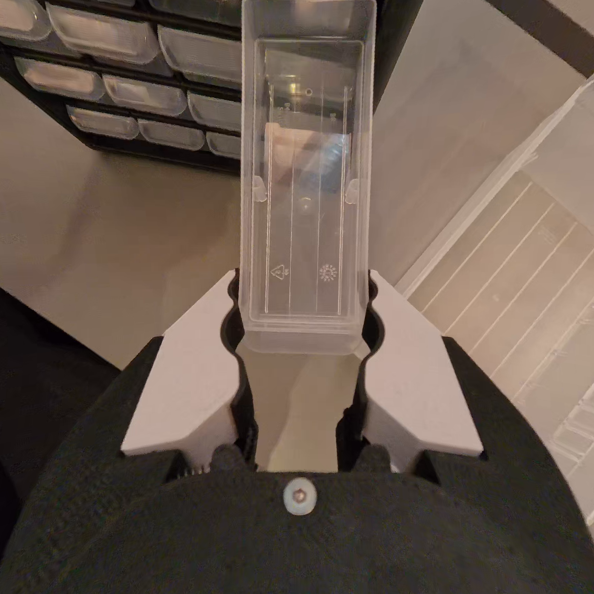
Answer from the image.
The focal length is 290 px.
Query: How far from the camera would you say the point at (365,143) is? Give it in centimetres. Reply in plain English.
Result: The distance between the lens and the point at (365,143) is 13.1 centimetres.
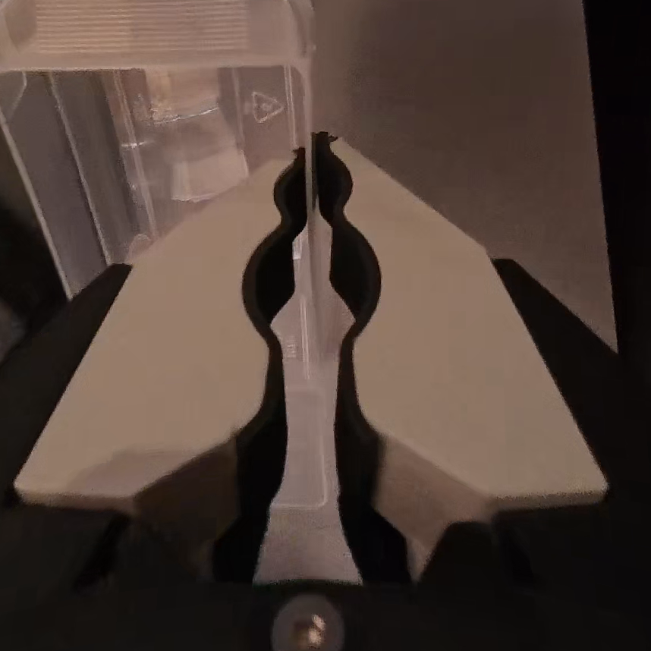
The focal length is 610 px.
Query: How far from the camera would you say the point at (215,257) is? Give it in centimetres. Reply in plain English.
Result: The distance between the lens and the point at (215,257) is 9.5 centimetres.
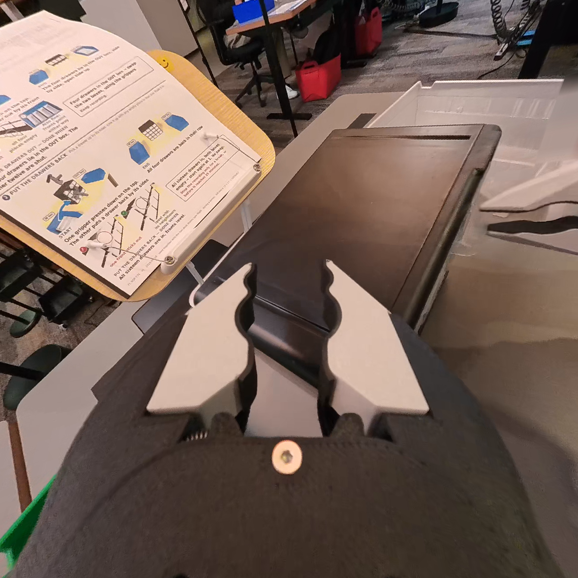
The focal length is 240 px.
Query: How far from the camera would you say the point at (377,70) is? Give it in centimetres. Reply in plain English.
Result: The distance between the lens and the point at (377,70) is 245.3 centimetres.
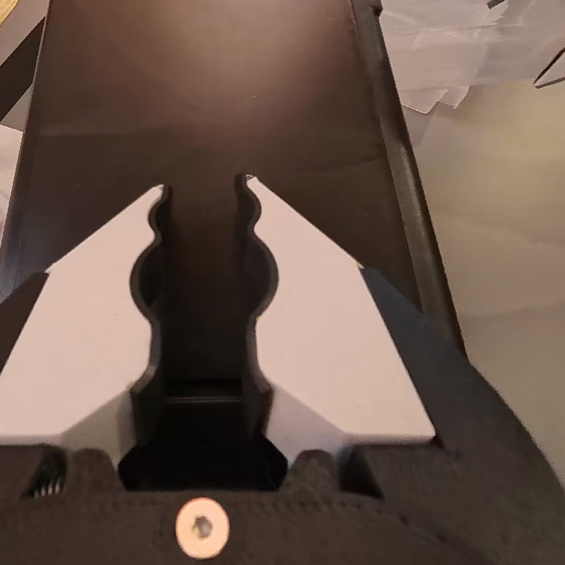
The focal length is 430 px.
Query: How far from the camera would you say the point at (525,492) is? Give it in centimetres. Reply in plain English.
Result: The distance between the lens and the point at (525,492) is 6.7 centimetres.
